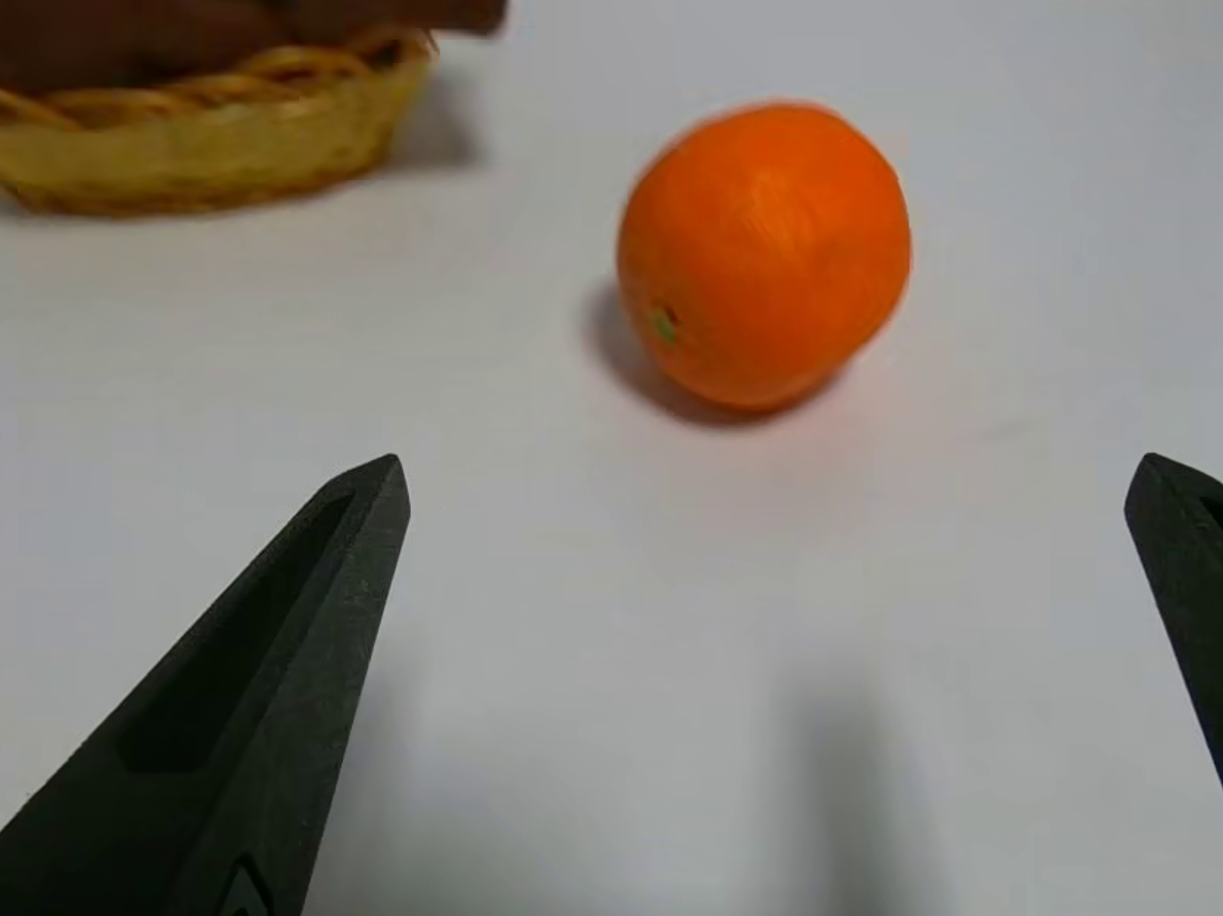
width of the orange, in centimeters? Just the number. -> 7.5
Which of the orange or the basket is the shorter distance from the camera? -> orange
Between the orange at (x=763, y=251) and the basket at (x=260, y=134), how far is it, in centimeters? Just the number. -> 17.6
